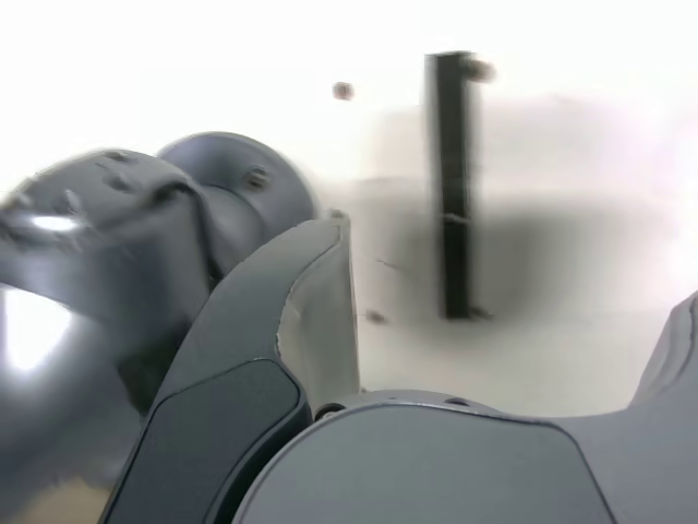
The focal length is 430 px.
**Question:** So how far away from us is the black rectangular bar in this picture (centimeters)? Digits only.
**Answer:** 20.1

